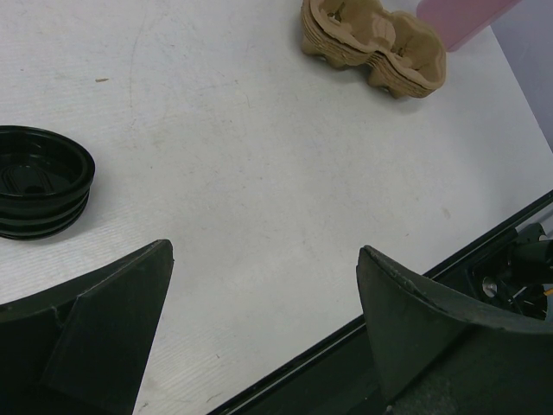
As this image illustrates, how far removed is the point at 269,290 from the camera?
36.8 cm

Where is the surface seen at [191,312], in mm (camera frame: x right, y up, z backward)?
(-82, -99, -333)

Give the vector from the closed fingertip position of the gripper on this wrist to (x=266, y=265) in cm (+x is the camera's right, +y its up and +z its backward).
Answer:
(-0.4, -4.2, -22.4)

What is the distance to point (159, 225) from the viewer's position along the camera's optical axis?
1.112 ft

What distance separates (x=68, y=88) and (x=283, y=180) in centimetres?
24.2

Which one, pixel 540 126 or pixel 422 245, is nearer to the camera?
pixel 422 245

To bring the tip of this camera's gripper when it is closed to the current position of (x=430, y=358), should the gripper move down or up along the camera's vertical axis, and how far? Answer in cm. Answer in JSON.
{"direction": "down", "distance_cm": 1.7}

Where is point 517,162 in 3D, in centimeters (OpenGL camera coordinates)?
(42.8, 8.5, -59.2)

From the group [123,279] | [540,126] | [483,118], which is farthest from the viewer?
[540,126]

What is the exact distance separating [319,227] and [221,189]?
12.5 cm

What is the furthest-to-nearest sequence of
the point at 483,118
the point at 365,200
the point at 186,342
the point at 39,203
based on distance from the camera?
the point at 483,118 → the point at 365,200 → the point at 186,342 → the point at 39,203

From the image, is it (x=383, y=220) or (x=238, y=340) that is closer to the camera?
(x=238, y=340)

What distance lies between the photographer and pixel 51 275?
29.5 centimetres

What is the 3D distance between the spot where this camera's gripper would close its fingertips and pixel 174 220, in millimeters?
219

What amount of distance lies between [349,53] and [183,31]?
0.653 ft

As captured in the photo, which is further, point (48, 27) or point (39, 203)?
point (48, 27)

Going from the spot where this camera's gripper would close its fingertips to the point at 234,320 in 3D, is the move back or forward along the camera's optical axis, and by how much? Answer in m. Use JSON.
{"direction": "forward", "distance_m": 0.198}

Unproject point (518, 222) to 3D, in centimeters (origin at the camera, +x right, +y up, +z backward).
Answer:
(40.5, -1.9, -55.7)

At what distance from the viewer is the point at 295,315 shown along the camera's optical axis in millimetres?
374

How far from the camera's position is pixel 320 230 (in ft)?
1.34

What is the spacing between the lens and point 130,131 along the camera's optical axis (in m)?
0.35

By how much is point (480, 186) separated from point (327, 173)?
28.6 cm

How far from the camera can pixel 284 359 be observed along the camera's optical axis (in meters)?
0.36

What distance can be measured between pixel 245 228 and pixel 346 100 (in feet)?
0.78

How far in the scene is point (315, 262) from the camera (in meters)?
0.40

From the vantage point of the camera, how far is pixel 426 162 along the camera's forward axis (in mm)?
502

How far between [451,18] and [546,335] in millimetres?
634
